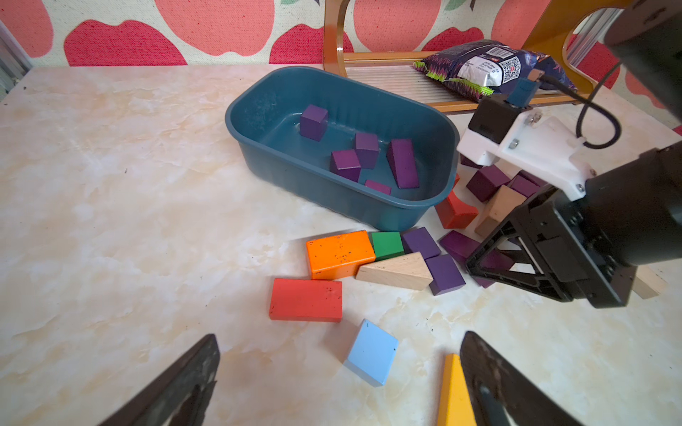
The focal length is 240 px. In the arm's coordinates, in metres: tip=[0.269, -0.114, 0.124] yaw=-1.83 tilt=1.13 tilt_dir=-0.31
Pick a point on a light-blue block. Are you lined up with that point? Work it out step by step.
Light-blue block: pixel (373, 351)
Where the gripper would land, going straight down: (322, 373)
Error right in the picture ≈ 0.035 m
Error up in the picture ≈ 0.010 m
Picture right, in the arm's axes = (cos(yaw), sin(yaw)) = (cos(-1.83), sin(-1.83)) = (-0.256, -0.967)
Picture up, in the arm's axes = (-sin(yaw), cos(yaw)) = (0.967, -0.256)
Move = error right × picture right + error up × picture up = 0.035 × (-0.256, -0.967) + 0.010 × (0.967, -0.256) = (0.001, -0.036) m
Target = tip + move = (0.269, -0.114) + (0.001, -0.036) = (0.270, -0.150) m
Length of the move = √(0.001² + (-0.036)²) = 0.036 m
Lined up (within 0.02 m)? 0.036 ≥ 0.02, so no
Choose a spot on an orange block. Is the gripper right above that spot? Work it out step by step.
Orange block: pixel (337, 255)
Where the gripper would land, going straight down: (322, 373)
Error right in the picture ≈ 0.009 m
Error up in the picture ≈ 0.080 m
Picture right, in the arm's axes = (cos(yaw), sin(yaw)) = (cos(-1.83), sin(-1.83)) = (-0.256, -0.967)
Picture up, in the arm's axes = (-sin(yaw), cos(yaw)) = (0.967, -0.256)
Move = error right × picture right + error up × picture up = 0.009 × (-0.256, -0.967) + 0.080 × (0.967, -0.256) = (0.075, -0.029) m
Target = tip + move = (0.269, -0.114) + (0.075, -0.029) = (0.344, -0.143) m
Length of the move = √(0.075² + (-0.029)²) = 0.080 m
Lined up (within 0.02 m)? 0.080 ≥ 0.02, so no
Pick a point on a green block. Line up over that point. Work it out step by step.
Green block: pixel (387, 241)
Where the gripper would land, going straight down: (322, 373)
Error right in the picture ≈ 0.061 m
Error up in the picture ≈ 0.103 m
Picture right, in the arm's axes = (cos(yaw), sin(yaw)) = (cos(-1.83), sin(-1.83)) = (-0.256, -0.967)
Picture up, in the arm's axes = (-sin(yaw), cos(yaw)) = (0.967, -0.256)
Move = error right × picture right + error up × picture up = 0.061 × (-0.256, -0.967) + 0.103 × (0.967, -0.256) = (0.084, -0.085) m
Target = tip + move = (0.269, -0.114) + (0.084, -0.085) = (0.353, -0.199) m
Length of the move = √(0.084² + (-0.085)²) = 0.120 m
Lined up before the move (within 0.02 m)? 0.120 ≥ 0.02, so no
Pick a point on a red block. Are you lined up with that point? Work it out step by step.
Red block: pixel (304, 299)
Where the gripper would land, going straight down: (322, 373)
Error right in the picture ≈ -0.018 m
Error up in the picture ≈ 0.047 m
Picture right, in the arm's axes = (cos(yaw), sin(yaw)) = (cos(-1.83), sin(-1.83)) = (-0.256, -0.967)
Picture up, in the arm's axes = (-sin(yaw), cos(yaw)) = (0.967, -0.256)
Move = error right × picture right + error up × picture up = -0.018 × (-0.256, -0.967) + 0.047 × (0.967, -0.256) = (0.050, 0.005) m
Target = tip + move = (0.269, -0.114) + (0.050, 0.005) = (0.319, -0.109) m
Length of the move = √(0.050² + 0.005²) = 0.050 m
Lined up (within 0.02 m)? 0.050 ≥ 0.02, so no
